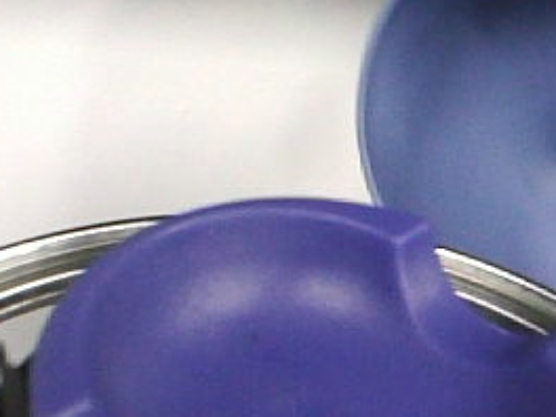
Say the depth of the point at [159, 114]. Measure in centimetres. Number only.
51.4
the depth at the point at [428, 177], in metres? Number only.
0.359
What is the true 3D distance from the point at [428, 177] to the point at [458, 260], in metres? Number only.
0.163
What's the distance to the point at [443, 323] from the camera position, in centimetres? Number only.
11.3
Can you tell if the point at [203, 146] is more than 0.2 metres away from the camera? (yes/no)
yes
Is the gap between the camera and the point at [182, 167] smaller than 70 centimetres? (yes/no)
yes
